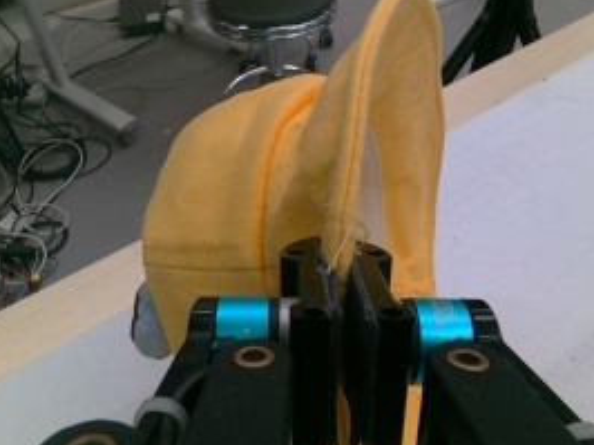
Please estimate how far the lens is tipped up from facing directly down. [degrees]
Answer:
44°.
